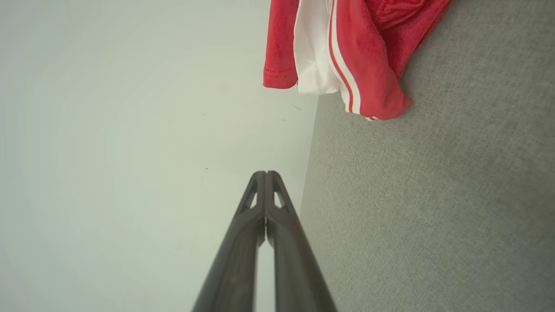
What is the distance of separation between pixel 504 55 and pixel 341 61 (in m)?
0.091

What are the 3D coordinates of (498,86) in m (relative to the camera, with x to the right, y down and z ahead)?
(0.112, -0.035, 0.116)

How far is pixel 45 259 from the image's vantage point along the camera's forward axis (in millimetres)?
703

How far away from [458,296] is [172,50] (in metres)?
0.582

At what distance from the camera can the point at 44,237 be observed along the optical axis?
2.189 feet

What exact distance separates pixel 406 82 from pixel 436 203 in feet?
0.298

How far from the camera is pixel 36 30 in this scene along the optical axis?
446 millimetres

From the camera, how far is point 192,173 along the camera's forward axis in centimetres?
62.4

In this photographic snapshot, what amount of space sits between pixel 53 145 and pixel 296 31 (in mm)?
694

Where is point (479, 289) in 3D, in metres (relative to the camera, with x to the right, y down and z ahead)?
(0.113, 0.075, 0.127)

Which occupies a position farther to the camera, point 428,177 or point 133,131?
point 133,131

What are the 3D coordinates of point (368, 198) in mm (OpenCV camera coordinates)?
(91, 42, 235)

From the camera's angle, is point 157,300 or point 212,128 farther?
point 157,300

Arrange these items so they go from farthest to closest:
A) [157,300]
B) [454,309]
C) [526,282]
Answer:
[157,300]
[454,309]
[526,282]

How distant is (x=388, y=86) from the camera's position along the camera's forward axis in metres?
0.159

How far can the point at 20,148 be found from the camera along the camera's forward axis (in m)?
0.546

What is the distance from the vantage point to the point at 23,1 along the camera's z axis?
1.375 feet

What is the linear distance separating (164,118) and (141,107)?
54 millimetres

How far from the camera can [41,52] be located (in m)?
0.467

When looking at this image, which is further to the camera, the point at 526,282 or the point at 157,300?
the point at 157,300

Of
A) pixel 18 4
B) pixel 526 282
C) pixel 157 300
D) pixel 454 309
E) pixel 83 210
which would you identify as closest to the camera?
pixel 526 282

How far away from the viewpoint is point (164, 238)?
709 mm

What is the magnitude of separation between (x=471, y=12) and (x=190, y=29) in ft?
1.622
